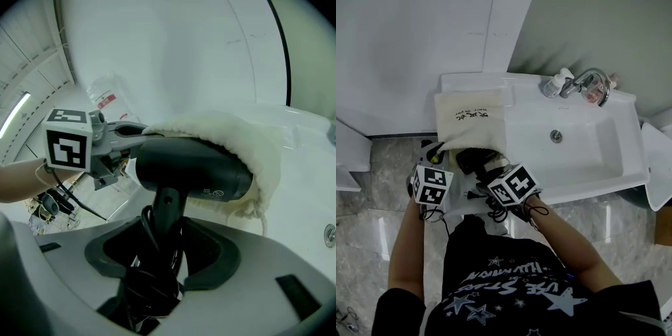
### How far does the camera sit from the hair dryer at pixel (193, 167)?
approximately 3.7 inches

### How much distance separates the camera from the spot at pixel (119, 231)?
approximately 2.3 inches

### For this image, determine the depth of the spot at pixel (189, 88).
approximately 13.9 inches

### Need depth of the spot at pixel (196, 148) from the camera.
approximately 3.8 inches

